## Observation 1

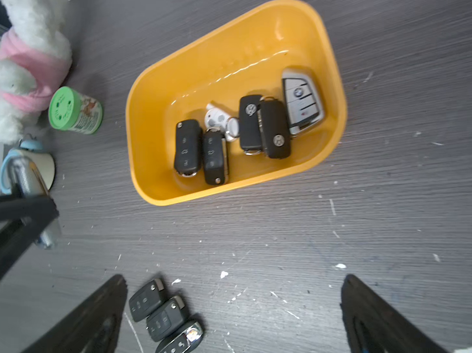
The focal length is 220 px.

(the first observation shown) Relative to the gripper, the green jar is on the left.
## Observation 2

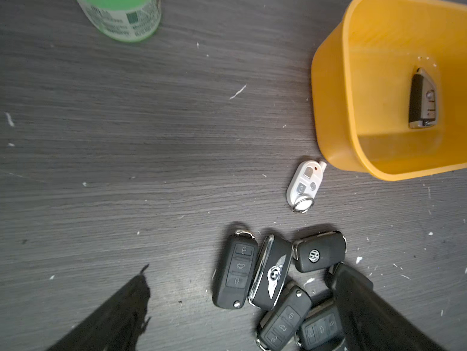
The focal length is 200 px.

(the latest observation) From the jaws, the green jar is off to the left as seen in the photo.
